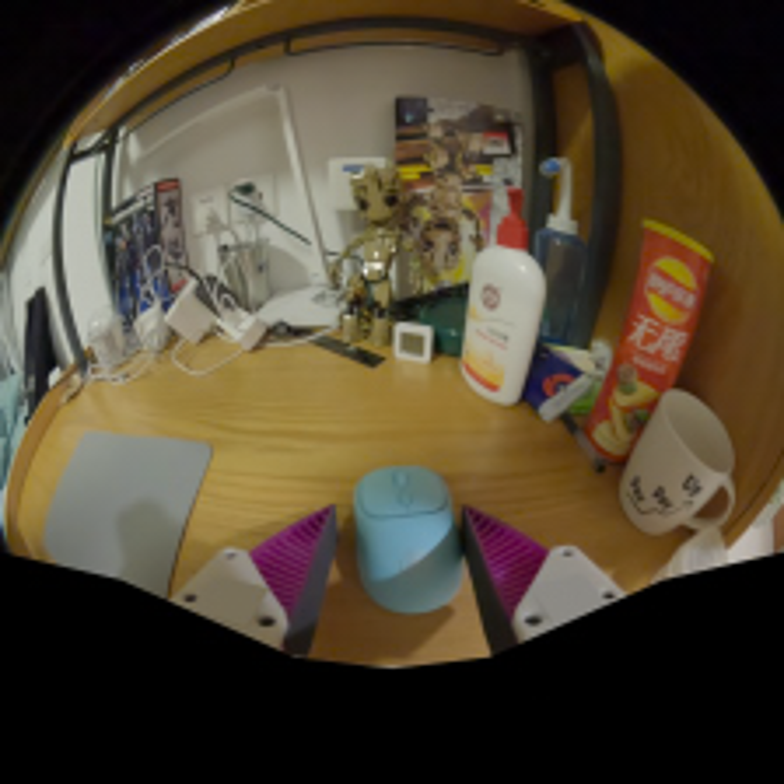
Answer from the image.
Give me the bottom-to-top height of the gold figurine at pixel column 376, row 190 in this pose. 8.5 inches
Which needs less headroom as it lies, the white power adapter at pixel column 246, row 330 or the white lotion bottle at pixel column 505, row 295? The white power adapter
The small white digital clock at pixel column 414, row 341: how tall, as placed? 1.7 inches
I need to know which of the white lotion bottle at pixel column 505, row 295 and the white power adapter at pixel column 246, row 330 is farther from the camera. The white power adapter
